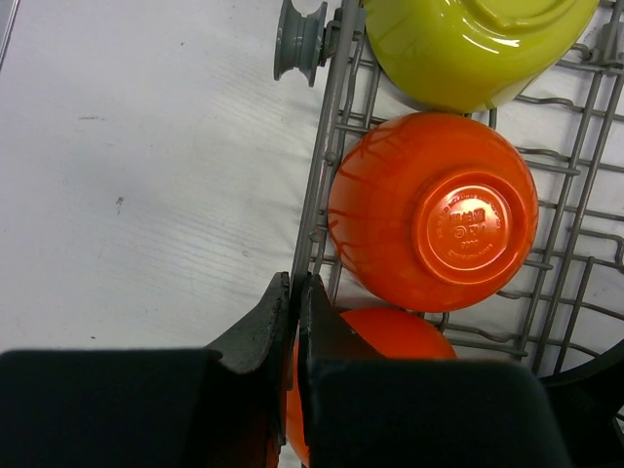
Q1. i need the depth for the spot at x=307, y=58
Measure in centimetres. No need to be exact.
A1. 13 cm

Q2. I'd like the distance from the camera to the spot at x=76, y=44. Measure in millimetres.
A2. 196 mm

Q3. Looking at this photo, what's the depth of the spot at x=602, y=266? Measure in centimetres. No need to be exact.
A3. 24 cm

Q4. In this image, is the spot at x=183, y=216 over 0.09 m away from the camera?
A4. yep

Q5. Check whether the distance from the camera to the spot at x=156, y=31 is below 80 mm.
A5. nope

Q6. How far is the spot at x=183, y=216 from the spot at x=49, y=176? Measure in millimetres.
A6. 76 mm

